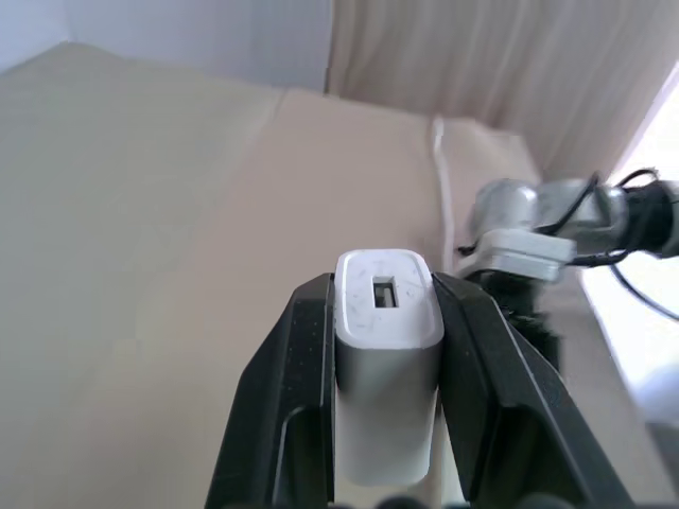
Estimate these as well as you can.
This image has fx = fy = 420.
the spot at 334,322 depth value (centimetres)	7.9
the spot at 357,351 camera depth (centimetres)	7.6
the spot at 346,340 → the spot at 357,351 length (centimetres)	0.3
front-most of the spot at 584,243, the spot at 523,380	spot at 523,380
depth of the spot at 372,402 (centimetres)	8.4
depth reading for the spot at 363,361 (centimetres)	7.7
